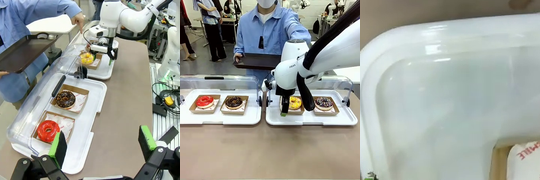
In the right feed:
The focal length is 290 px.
the point at (390, 19) depth estimate (mm): 185
point-to-point distance the point at (396, 97)–the point at (366, 148) (mm): 39
measured depth of the point at (417, 48) (mm): 165
the point at (366, 148) distance to camera (mm): 176
the point at (388, 166) camera distance (mm): 186
distance camera to the point at (396, 97) (mm): 184
the point at (363, 84) depth estimate (mm): 167
